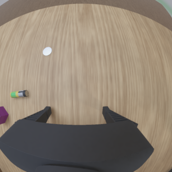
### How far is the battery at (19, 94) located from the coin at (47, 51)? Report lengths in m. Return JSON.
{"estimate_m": 0.112}

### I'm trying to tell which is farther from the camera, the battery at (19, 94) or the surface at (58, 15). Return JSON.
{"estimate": "surface at (58, 15)"}

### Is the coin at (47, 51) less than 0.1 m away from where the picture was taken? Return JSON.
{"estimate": false}

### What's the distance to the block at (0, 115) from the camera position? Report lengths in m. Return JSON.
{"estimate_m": 0.119}

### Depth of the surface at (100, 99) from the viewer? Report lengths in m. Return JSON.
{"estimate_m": 0.165}

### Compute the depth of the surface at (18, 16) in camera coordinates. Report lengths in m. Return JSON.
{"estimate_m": 1.210}

